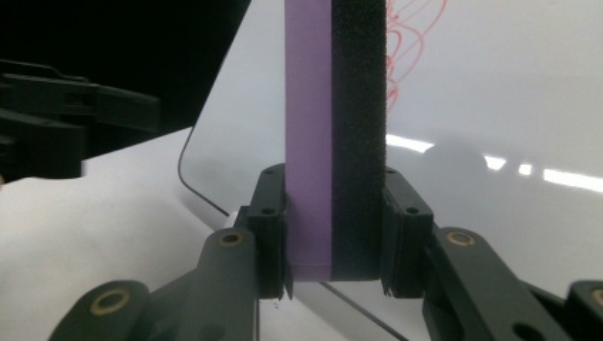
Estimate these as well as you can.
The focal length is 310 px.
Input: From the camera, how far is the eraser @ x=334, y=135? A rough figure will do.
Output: around 3in
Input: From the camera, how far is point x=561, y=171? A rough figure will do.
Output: around 6in
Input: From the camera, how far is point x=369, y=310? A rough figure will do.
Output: around 7in
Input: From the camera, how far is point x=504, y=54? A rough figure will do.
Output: around 7in
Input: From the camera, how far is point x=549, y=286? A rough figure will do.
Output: around 5in
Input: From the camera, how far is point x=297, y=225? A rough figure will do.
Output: around 3in
